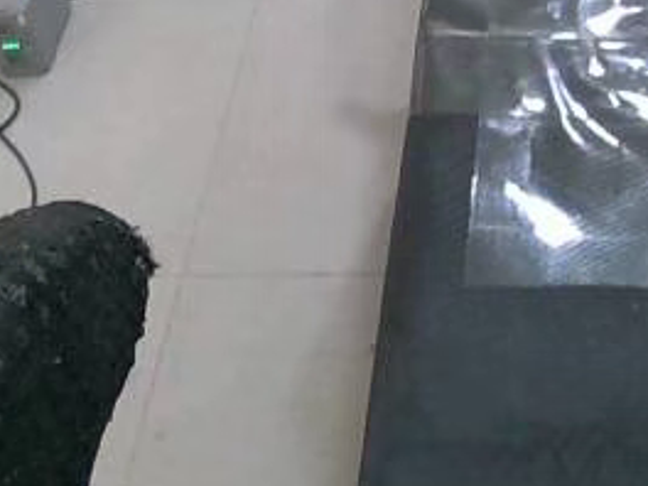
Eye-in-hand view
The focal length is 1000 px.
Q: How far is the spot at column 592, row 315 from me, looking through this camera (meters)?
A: 0.232 meters
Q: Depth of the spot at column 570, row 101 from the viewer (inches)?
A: 10.8 inches
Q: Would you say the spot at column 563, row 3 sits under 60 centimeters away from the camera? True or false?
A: true
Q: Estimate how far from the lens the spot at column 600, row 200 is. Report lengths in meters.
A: 0.255 meters
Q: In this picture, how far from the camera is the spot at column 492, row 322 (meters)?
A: 0.235 meters
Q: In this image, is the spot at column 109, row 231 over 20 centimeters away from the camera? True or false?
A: false
